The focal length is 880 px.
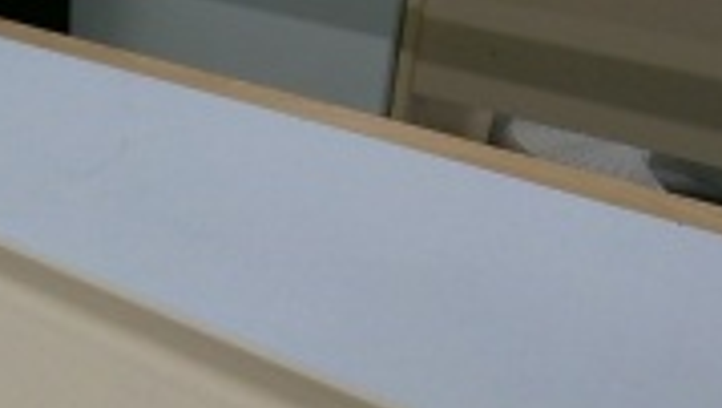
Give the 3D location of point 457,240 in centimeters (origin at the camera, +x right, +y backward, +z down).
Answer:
(3.9, -37.2, 1.6)

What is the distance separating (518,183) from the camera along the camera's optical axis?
44.2cm

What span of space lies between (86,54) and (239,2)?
1057mm

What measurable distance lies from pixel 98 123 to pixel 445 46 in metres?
1.13

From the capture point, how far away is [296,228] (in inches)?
14.30

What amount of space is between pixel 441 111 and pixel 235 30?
0.41 m

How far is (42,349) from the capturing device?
0.848ft

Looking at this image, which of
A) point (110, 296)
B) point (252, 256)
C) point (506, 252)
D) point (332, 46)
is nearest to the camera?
point (110, 296)

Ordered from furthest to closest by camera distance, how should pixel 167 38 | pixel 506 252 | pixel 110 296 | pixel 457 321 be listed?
pixel 167 38, pixel 506 252, pixel 457 321, pixel 110 296

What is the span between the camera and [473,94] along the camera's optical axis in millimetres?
1529

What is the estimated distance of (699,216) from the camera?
48.3 centimetres

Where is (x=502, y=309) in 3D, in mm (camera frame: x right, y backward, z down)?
(50, -324, 38)

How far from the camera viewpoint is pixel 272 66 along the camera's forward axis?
165.9 cm

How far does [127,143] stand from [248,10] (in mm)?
1260

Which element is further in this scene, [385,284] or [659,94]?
[659,94]

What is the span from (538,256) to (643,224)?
0.07m

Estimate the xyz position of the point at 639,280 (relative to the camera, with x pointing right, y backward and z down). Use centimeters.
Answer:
(10.8, -35.9, 3.1)

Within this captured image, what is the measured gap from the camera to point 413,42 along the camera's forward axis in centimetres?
153.2

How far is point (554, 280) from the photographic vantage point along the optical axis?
349mm

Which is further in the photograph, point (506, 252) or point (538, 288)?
point (506, 252)

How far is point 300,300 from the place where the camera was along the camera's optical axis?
12.23 inches

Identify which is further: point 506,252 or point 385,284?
point 506,252

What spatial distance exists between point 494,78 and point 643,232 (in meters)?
1.13
